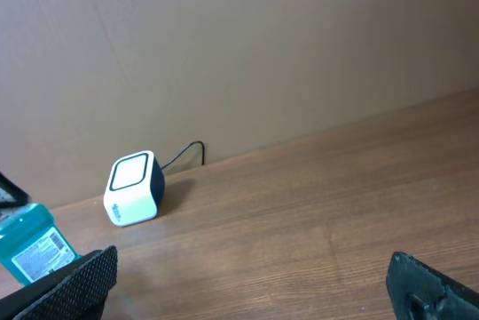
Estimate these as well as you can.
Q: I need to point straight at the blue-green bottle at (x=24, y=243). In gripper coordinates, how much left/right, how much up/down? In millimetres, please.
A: It's 273 millimetres to the left and 164 millimetres down in the gripper's frame.
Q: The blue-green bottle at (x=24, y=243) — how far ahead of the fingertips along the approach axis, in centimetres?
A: Still 19.8 centimetres.
